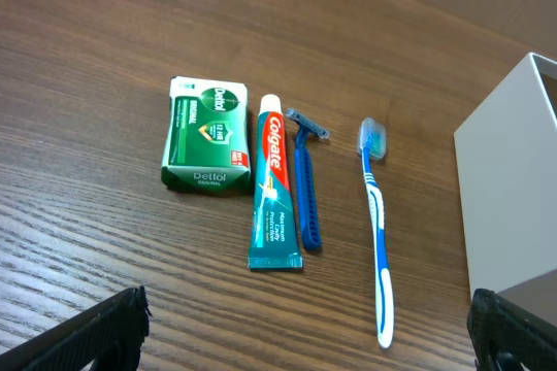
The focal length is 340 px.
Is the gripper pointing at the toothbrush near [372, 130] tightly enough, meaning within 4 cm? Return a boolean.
False

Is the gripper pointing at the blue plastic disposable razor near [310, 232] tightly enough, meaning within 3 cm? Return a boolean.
False

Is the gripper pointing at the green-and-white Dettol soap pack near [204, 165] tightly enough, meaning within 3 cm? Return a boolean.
False

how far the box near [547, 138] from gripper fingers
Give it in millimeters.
207 mm

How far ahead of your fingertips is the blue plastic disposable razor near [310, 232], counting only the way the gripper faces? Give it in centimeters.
12.1 cm

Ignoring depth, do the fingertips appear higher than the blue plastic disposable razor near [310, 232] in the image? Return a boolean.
False

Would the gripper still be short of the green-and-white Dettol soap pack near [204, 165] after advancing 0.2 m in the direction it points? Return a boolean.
False

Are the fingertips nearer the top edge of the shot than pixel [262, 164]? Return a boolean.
False

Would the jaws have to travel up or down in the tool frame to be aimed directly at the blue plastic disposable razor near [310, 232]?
Down

